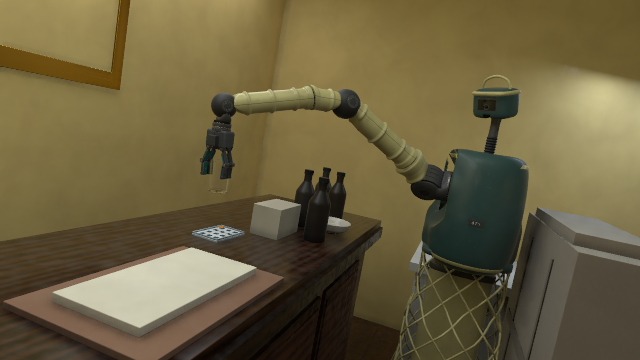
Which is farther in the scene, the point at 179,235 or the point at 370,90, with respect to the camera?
the point at 370,90

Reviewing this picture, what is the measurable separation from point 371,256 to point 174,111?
6.312 ft

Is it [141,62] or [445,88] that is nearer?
[141,62]

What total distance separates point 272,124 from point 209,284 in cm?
279.8

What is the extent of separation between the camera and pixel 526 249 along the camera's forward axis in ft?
6.105

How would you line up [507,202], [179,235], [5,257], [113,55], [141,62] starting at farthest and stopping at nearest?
[141,62] → [113,55] → [507,202] → [179,235] → [5,257]

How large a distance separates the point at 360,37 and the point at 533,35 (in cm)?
128.4

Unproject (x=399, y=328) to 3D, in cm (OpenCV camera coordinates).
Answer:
(65.7, 122.8, 333.9)

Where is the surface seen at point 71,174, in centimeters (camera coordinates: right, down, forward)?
(-119.4, -2.6, 194.0)

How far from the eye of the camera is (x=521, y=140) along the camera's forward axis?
2.969 m

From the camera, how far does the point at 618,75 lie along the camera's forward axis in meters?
2.750

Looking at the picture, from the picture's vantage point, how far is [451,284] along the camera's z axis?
1.899 metres

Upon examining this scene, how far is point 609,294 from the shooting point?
110.7cm

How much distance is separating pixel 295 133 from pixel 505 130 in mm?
1695

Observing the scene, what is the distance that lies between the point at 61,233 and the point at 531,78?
3.013 m

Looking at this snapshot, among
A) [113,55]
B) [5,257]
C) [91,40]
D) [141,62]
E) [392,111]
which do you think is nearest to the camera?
[5,257]

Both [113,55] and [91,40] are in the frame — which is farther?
[113,55]

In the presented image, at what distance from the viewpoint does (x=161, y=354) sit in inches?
26.93

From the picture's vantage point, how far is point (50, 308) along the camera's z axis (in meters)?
0.766

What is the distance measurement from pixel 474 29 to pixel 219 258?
274.7 cm

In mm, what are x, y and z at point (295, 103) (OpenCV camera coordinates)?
(-88, -275, 1454)

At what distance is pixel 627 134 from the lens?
9.017 ft

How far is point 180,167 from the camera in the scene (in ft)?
8.785
